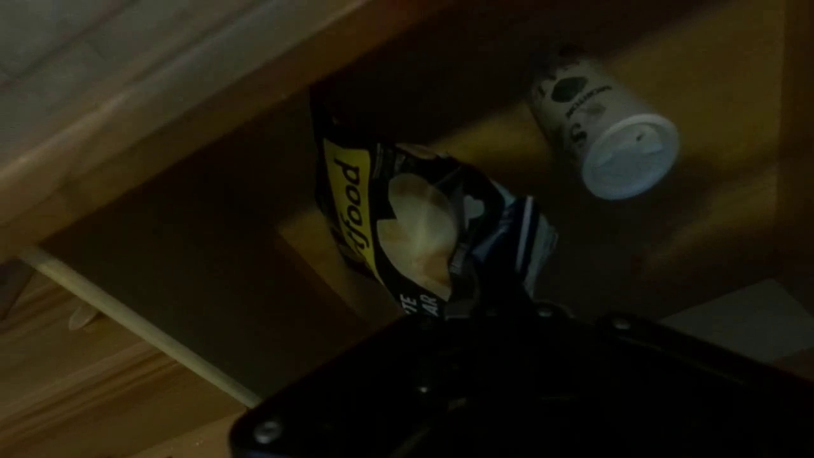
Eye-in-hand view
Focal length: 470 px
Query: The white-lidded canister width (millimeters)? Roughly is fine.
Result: 39 mm.
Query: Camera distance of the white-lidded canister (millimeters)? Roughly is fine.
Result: 190 mm.
